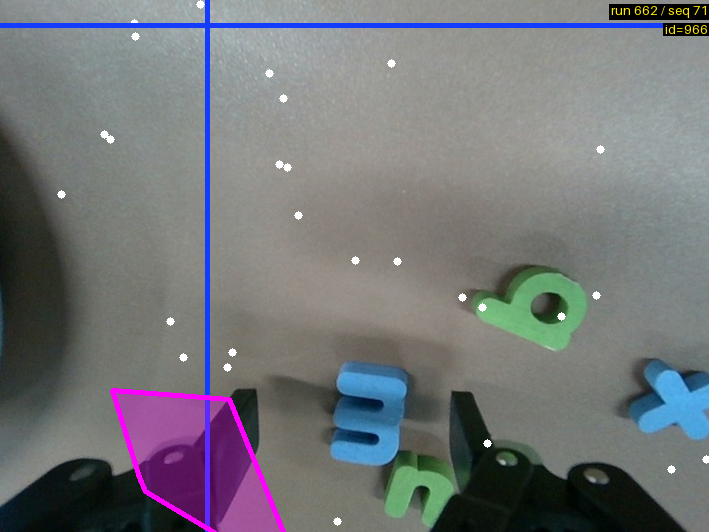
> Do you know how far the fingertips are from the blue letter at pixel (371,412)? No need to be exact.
Approx. 1 cm
